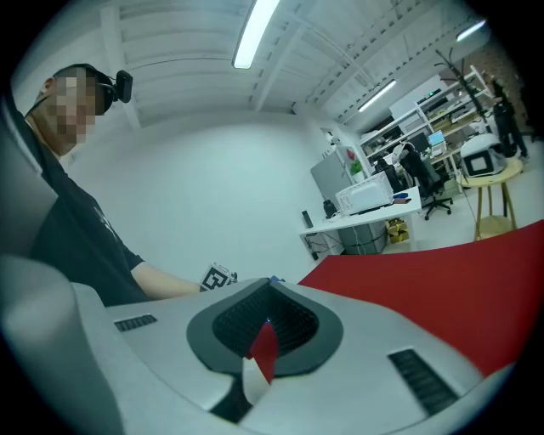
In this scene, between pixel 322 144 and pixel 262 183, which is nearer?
pixel 262 183

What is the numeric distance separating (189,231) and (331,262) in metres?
1.196

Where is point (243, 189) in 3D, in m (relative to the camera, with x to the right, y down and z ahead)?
(-0.284, -0.290, 1.406)

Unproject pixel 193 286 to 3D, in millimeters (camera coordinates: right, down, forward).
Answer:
(-204, 192, 293)

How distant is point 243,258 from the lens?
1246 millimetres

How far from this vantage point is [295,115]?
7.104ft

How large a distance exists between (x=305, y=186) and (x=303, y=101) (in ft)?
6.500

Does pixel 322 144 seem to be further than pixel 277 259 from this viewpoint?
Yes

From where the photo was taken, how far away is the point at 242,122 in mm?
1619

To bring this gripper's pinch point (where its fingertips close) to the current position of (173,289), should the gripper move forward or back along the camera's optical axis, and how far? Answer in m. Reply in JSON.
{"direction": "forward", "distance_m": 0.168}

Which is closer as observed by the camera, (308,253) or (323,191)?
(308,253)

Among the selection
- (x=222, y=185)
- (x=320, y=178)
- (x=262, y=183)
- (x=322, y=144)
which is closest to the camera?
(x=222, y=185)

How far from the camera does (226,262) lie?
3.854 feet

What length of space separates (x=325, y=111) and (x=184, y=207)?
11.087 feet

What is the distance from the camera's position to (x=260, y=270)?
4.209ft

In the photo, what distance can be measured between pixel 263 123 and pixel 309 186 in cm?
123.1

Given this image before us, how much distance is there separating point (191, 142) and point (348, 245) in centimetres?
252.1

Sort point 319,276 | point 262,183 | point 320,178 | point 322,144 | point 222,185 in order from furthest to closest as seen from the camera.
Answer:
point 322,144 → point 320,178 → point 262,183 → point 222,185 → point 319,276

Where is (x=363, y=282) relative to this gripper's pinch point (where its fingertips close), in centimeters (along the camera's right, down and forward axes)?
(35.5, 19.4, 27.3)

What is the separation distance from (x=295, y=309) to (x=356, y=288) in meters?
0.467

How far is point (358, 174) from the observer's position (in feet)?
3.382

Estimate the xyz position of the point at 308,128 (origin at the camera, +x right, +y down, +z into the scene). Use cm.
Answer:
(75.6, -164.5, 209.7)

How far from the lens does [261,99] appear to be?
1556 mm

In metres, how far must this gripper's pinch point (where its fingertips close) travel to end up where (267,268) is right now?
1.312

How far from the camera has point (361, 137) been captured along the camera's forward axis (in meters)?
3.439

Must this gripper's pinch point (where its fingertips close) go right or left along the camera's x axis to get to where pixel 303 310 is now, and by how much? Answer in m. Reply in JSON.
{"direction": "right", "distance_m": 0.030}

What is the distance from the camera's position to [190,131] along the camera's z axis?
1.292 meters
